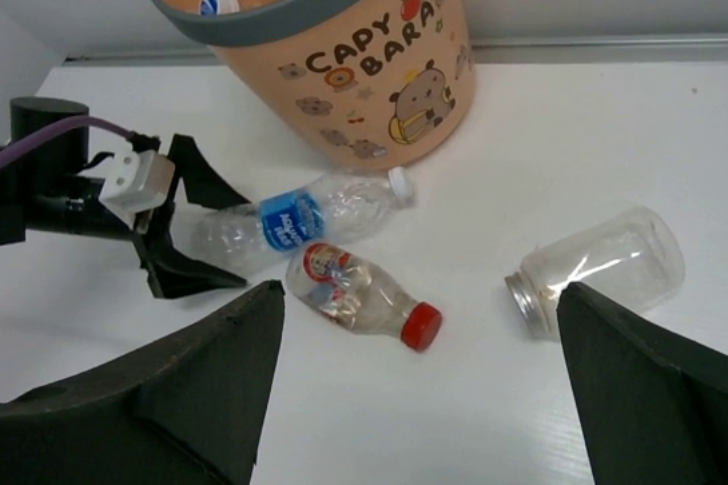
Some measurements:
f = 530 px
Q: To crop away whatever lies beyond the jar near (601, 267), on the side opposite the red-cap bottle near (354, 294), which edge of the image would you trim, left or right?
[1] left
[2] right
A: 2
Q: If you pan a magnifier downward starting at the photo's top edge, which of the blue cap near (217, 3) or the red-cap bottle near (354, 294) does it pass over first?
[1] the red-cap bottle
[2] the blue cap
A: 2
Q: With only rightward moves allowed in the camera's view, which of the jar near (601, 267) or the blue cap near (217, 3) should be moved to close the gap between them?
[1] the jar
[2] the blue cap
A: 2
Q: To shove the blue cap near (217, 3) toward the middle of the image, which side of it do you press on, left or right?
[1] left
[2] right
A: 1
